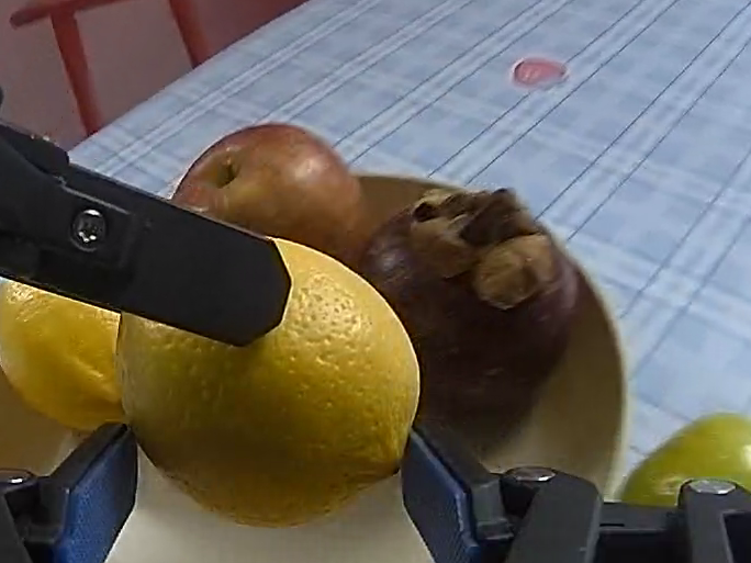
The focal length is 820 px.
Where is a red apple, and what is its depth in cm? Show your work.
Pixel: (279, 181)
Edges: (203, 154), (366, 210)
Span in the image = √((366 - 203)² + (210 - 154)²) = 172 px
Real span ≈ 5.4 cm
Distance from the camera = focal length × real span / span in the image = 820 × 5.4 / 172 = 25.7 cm
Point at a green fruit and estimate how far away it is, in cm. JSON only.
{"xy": [730, 449], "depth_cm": 14.6}
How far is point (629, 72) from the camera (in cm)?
33.6
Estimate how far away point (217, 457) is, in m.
0.125
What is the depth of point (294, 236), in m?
0.237
